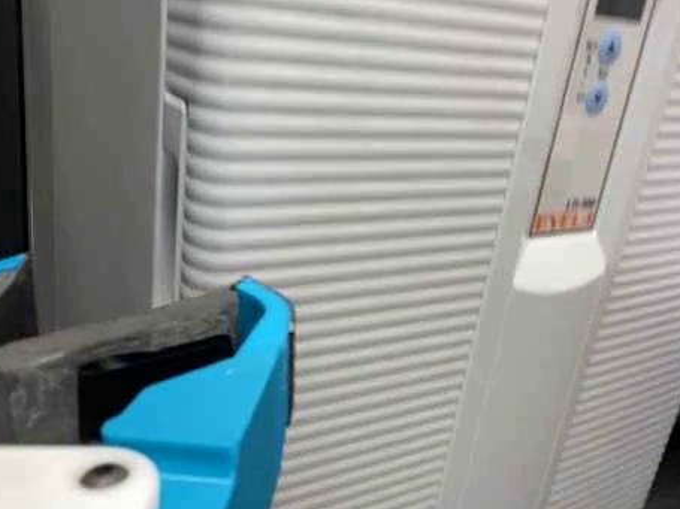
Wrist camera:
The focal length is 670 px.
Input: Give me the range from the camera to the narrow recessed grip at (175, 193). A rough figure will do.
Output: That's 221 millimetres.
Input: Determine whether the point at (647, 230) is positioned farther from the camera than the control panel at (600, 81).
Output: Yes.
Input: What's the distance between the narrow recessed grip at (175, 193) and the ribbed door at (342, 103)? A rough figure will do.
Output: Just about 63 millimetres.
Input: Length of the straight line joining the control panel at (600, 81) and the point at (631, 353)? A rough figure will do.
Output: Roughly 171 millimetres in a straight line.
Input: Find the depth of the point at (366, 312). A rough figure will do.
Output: About 258 millimetres.
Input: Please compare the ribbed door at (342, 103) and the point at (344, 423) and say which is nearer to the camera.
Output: I'd say the ribbed door at (342, 103).
